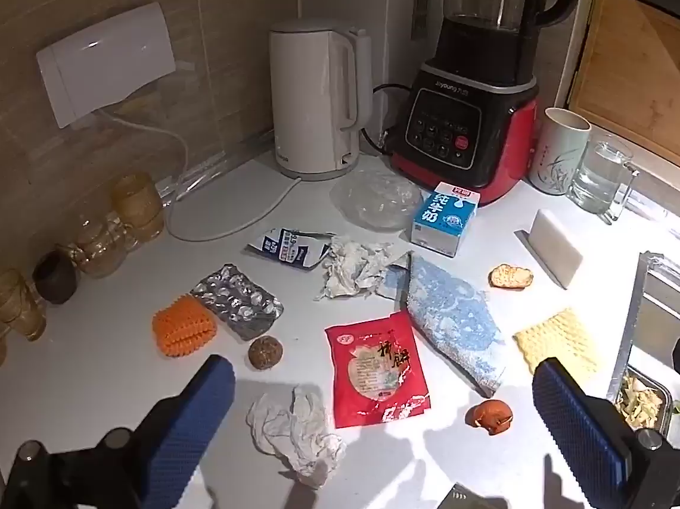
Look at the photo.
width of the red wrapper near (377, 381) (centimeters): 8.7
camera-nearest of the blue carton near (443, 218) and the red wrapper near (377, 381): red wrapper
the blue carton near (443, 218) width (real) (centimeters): 6.7
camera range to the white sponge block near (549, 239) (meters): 0.459
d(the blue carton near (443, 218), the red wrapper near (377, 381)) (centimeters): 22.8
